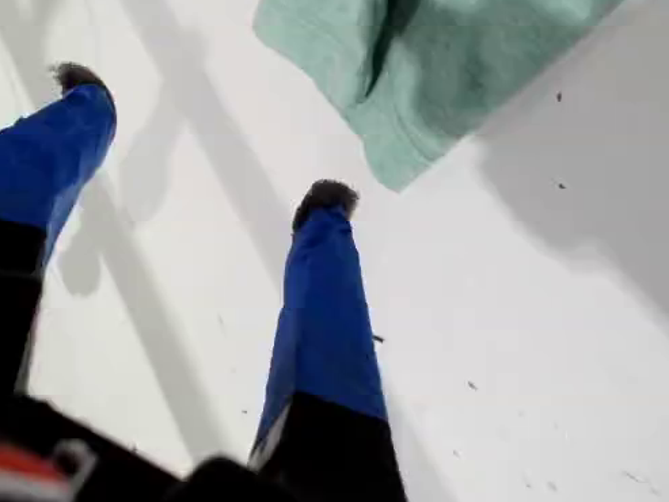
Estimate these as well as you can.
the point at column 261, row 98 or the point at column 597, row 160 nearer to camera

The point at column 597, row 160.

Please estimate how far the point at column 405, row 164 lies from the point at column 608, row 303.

~0.093 m

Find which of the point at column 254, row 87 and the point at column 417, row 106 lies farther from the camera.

The point at column 254, row 87.

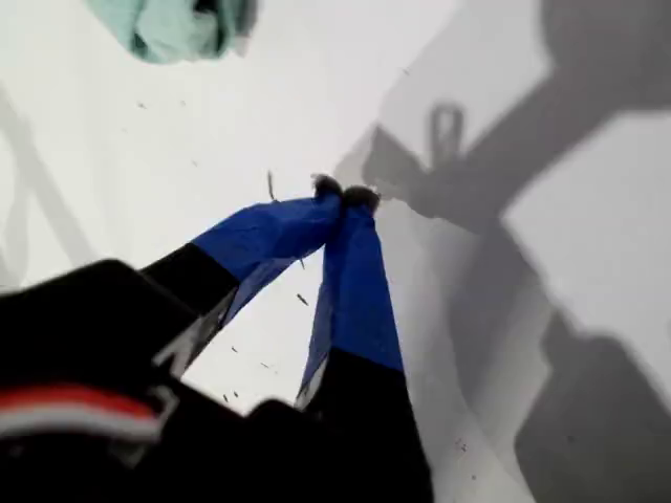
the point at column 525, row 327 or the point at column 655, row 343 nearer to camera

The point at column 655, row 343.

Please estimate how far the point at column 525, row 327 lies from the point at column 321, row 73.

~0.103 m

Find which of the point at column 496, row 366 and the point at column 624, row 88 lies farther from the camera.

The point at column 496, row 366.

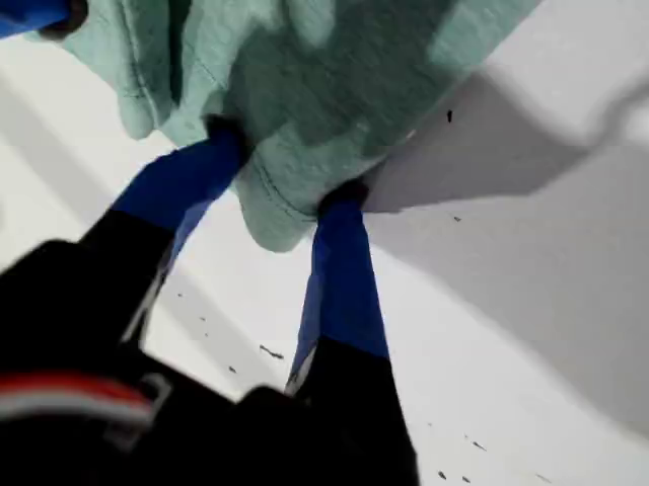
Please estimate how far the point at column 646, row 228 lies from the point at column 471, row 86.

~0.051 m

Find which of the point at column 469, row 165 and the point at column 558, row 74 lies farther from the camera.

The point at column 469, row 165.

